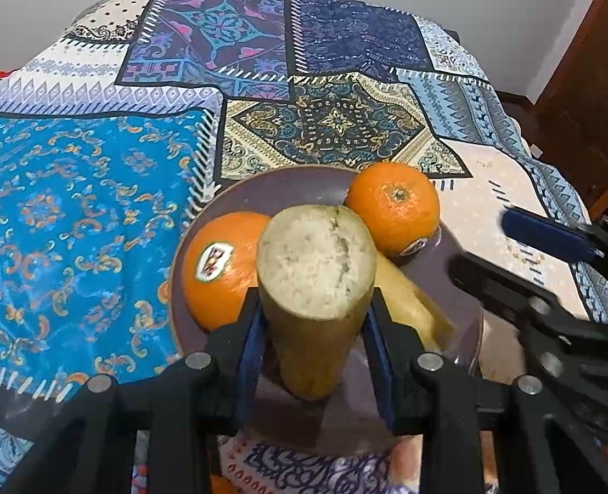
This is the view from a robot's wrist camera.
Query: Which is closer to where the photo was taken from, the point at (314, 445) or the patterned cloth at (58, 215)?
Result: point at (314, 445)
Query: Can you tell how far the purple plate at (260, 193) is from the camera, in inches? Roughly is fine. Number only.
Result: 9
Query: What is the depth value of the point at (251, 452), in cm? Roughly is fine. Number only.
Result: 15
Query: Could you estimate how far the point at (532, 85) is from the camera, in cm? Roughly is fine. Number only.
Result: 165
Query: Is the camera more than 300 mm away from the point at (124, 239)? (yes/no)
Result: no
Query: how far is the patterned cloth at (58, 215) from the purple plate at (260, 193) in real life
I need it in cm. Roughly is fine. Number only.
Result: 15
